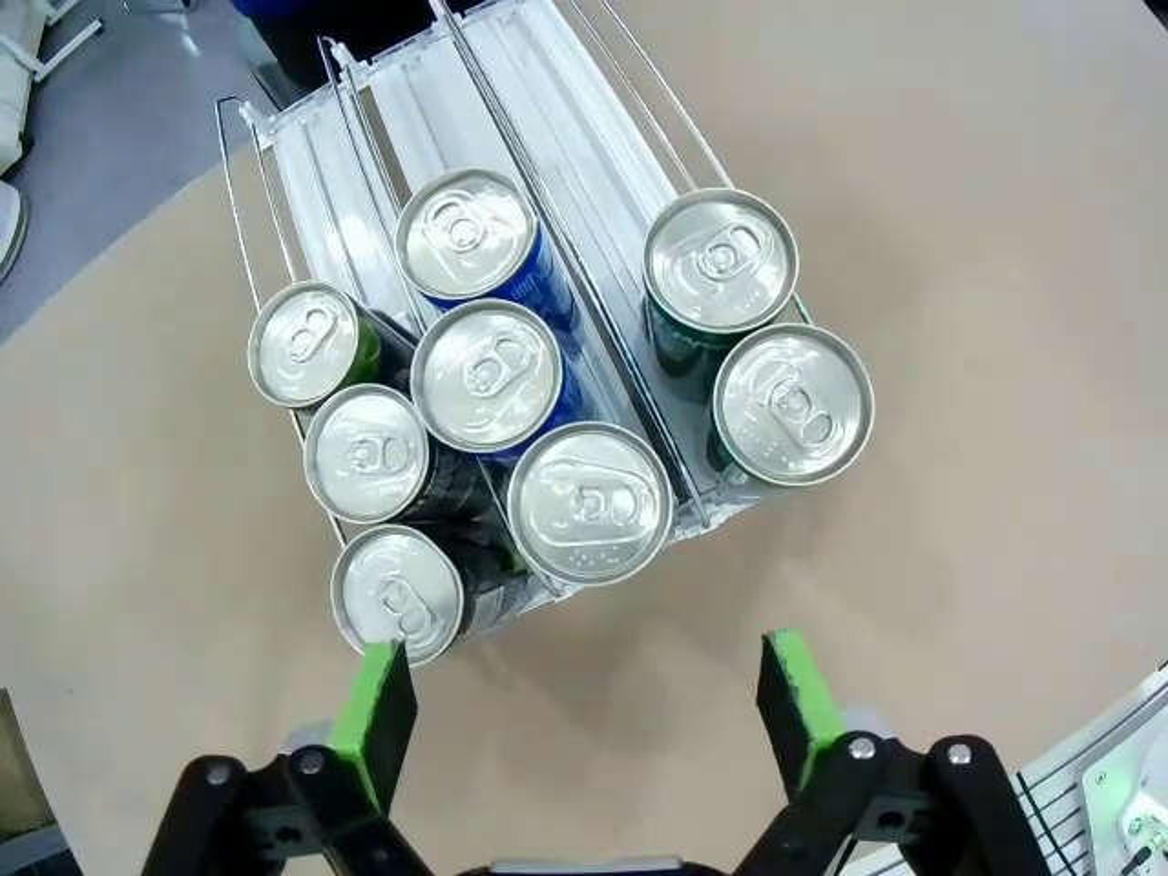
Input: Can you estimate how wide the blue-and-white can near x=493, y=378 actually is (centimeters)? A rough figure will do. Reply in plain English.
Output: The blue-and-white can near x=493, y=378 has a width of 5 cm.
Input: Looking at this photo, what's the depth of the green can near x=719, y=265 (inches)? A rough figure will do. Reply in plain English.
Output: The camera sees the green can near x=719, y=265 at a depth of 8 in.
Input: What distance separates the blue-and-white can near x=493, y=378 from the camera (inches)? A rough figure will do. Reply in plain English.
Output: The range from the camera to the blue-and-white can near x=493, y=378 is 8 in.
